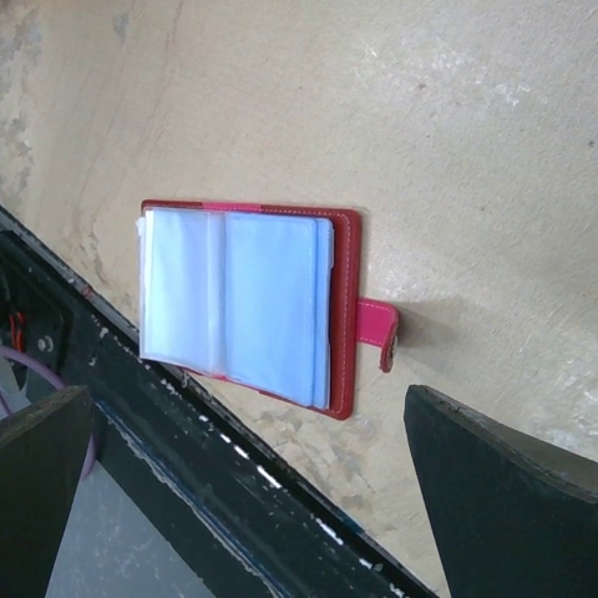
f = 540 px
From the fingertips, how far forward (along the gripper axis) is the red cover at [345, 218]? 11.6 centimetres.
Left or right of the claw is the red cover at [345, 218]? Right.
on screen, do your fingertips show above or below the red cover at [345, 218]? Below.
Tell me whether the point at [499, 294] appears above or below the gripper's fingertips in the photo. Above.
